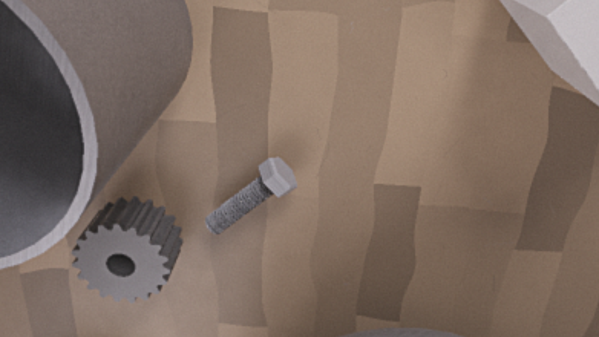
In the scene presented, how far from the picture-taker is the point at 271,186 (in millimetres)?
216

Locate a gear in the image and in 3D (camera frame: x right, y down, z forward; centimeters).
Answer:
(132, 238), at (-6.9, 2.9, 22.3)

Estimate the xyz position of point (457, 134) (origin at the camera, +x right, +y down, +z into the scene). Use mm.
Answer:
(67, -15, 218)

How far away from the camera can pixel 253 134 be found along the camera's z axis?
223mm

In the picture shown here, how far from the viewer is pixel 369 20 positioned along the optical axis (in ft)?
0.65

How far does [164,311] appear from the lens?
0.890 feet

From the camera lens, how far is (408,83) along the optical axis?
0.21 m

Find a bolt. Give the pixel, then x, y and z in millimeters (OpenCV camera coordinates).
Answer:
(253,195), at (-19, 11, 224)

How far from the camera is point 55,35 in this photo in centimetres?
11.4

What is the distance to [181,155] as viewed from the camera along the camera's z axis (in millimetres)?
230

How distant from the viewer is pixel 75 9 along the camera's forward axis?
0.12 meters

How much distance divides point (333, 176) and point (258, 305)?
0.08m

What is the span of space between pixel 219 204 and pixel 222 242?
0.02m

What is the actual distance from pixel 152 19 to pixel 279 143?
79mm

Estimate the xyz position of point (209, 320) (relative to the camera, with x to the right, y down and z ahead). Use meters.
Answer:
(-0.045, 0.077, 0.273)
